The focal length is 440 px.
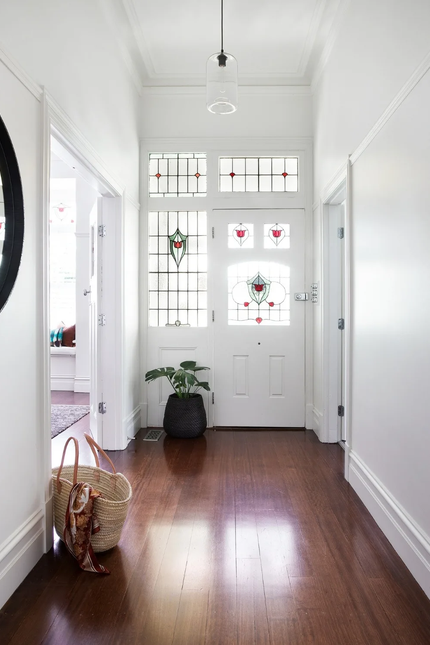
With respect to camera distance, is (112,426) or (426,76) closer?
(426,76)

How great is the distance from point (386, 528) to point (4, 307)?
2.05 m

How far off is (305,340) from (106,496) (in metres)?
2.45

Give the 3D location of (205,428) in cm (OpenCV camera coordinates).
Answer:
(-9, 96, 404)

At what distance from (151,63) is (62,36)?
1.82 metres

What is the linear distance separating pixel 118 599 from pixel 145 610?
13cm

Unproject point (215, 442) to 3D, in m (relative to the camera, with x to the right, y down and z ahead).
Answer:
(0.00, 1.03, 3.84)

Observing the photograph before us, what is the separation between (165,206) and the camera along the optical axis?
4237mm

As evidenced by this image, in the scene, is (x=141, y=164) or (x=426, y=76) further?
(x=141, y=164)

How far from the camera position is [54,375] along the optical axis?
20.6 ft

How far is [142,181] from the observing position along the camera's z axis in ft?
13.9

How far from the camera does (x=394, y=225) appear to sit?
2.15 meters

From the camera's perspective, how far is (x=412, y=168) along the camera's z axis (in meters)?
1.94

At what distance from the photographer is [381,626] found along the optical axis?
1.58m

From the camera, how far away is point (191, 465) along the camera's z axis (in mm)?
3241

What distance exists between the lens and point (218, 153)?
4.22 m

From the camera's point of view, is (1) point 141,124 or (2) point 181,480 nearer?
(2) point 181,480

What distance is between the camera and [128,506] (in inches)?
81.7

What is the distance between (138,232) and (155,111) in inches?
46.0

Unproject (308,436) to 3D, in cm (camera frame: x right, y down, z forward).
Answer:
(84, 101, 398)

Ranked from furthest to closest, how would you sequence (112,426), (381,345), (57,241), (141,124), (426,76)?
(57,241) > (141,124) > (112,426) > (381,345) > (426,76)

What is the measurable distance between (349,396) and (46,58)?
8.34 ft

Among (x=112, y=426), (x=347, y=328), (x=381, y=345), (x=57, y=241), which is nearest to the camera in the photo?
(x=381, y=345)
